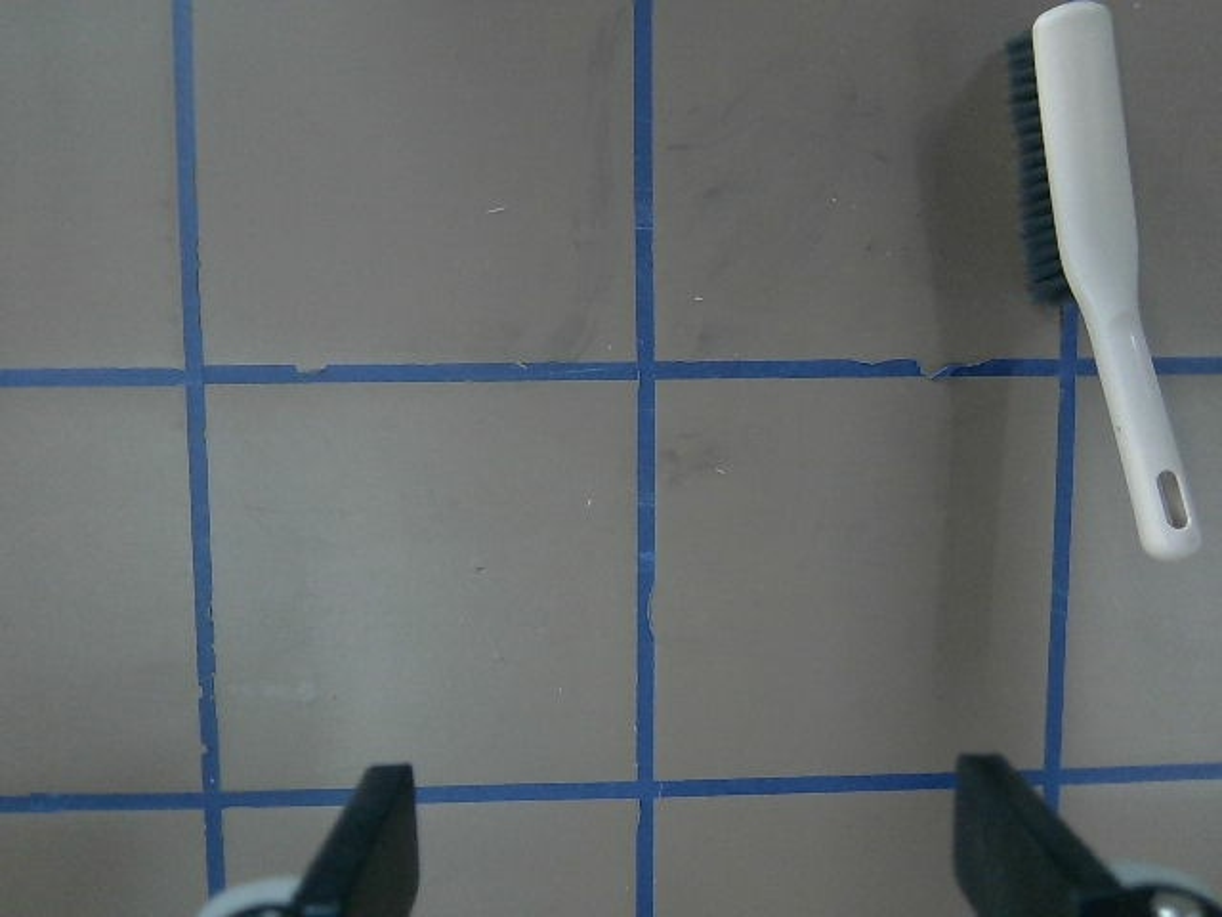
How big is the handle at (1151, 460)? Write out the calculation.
Physical span ≈ 12.1 cm
Opposite edges: (1116, 316), (1176, 559)
Apparent span = √((1176 − 1116)² + (559 − 316)²) = 250 px
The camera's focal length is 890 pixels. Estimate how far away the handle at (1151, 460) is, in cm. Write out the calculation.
Distance = focal length × physical span / apparent span = 890 × 12.1 / 250 = 43.1 cm
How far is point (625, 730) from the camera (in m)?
0.505
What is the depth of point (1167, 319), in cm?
49.5
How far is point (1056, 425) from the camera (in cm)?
49.9
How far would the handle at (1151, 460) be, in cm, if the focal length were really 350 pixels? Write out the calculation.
Distance = focal length × physical span / apparent span = 350 × 12.1 / 250 = 16.9 cm
